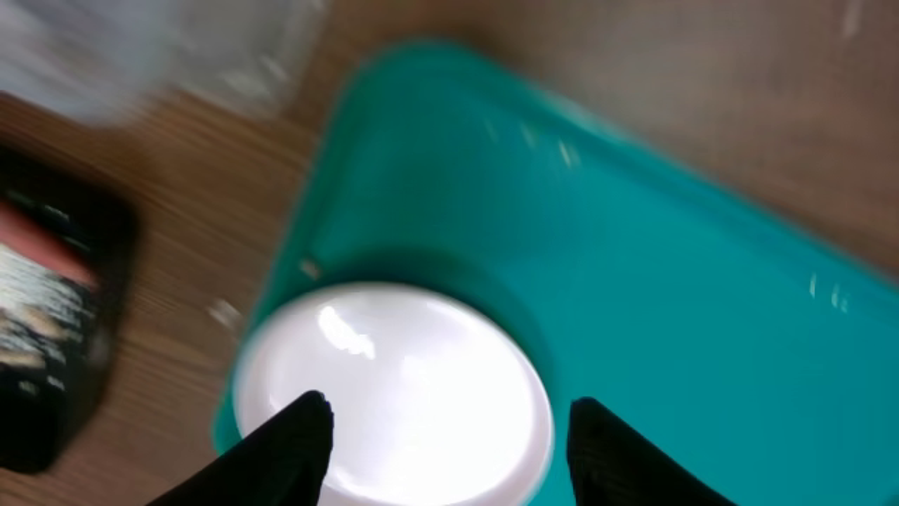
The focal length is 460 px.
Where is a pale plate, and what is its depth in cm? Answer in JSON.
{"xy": [395, 394], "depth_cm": 27.7}
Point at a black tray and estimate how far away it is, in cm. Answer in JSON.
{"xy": [56, 353], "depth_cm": 29.1}
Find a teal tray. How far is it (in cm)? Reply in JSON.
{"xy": [674, 239], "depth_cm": 23.6}
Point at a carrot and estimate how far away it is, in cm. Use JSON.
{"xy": [35, 239], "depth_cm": 25.0}
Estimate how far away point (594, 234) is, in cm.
23.8
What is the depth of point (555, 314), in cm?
25.6
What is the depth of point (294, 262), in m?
0.256
